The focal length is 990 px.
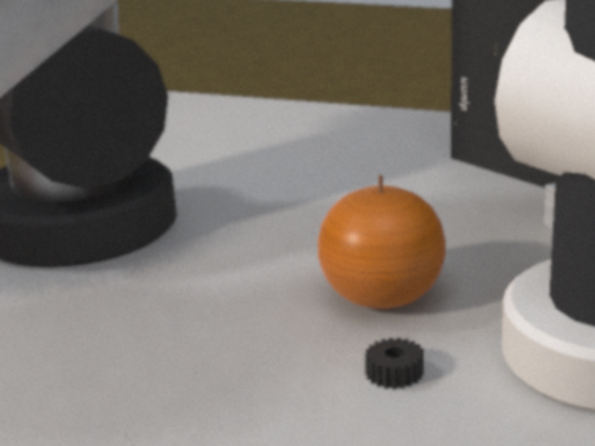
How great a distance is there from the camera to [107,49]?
62.6 cm

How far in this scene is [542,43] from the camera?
45.5cm

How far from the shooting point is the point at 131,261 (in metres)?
0.66

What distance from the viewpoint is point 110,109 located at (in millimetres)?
640

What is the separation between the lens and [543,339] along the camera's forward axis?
47.6cm

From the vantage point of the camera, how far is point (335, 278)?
563mm

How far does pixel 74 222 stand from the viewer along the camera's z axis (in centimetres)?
64.4

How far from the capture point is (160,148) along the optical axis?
0.86 metres
